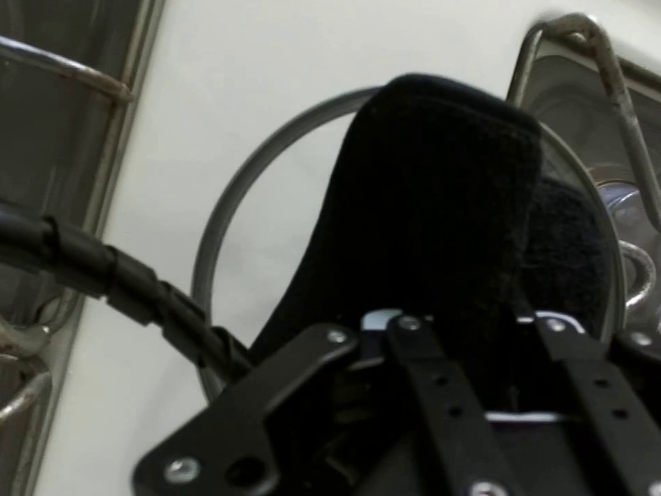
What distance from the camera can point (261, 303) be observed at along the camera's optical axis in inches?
9.37

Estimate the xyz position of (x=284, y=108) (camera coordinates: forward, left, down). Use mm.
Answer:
(232, 21, -63)

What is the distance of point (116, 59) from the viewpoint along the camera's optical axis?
22.0 cm

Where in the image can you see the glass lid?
[274,207]

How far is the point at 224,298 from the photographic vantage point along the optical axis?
23.4 cm

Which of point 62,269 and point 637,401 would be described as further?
point 62,269

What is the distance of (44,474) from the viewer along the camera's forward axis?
221 millimetres

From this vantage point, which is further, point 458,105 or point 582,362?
point 458,105

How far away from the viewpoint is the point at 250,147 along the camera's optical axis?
9.05 inches

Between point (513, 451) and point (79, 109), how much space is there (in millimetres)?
215

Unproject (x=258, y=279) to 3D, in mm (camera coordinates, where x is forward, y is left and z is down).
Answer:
(237, 33, 15)

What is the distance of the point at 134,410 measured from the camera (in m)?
0.228

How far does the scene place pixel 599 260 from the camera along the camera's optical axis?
0.157 m

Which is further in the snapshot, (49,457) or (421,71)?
(421,71)

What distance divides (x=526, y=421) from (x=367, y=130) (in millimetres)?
84

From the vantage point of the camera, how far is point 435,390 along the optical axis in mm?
92

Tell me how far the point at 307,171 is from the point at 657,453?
187mm
